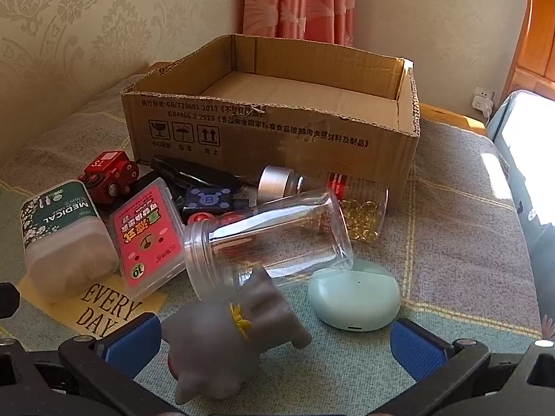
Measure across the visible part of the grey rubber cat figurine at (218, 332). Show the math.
Real size: about 4.9 cm
Endpoints: (196, 300), (250, 378)
Apparent size = sqrt((250 - 196)^2 + (378 - 300)^2) = 95 px
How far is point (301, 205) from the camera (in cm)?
19.8
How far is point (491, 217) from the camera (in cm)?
30.2
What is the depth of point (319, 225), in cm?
19.8
